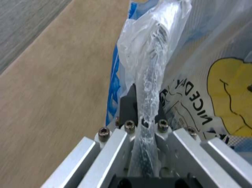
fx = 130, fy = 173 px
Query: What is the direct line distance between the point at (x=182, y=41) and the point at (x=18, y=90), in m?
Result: Close to 0.469 m.
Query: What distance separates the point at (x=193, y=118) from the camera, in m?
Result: Somewhere near 0.241 m.
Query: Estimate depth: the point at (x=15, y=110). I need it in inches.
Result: Depth: 14.6 in.
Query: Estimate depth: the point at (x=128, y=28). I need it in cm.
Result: 14.4 cm from the camera.
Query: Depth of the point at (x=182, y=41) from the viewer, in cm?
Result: Looks like 19.7 cm.
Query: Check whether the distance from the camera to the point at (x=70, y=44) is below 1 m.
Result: yes
